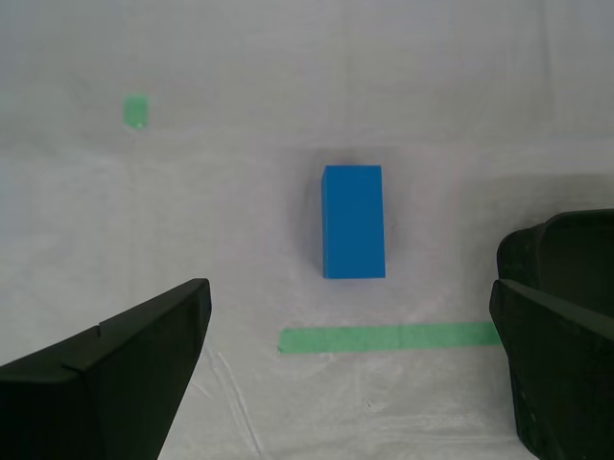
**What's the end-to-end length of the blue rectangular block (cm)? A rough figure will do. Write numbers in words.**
Eight centimetres

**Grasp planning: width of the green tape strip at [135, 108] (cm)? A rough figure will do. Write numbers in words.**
Two centimetres

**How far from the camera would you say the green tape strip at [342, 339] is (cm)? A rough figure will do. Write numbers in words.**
Twenty-nine centimetres

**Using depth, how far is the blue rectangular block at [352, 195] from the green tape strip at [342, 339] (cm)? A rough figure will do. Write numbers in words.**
Eleven centimetres

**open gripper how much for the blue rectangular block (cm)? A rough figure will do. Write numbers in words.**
Four centimetres

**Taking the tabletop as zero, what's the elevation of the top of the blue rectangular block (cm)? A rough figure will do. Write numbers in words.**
Four centimetres

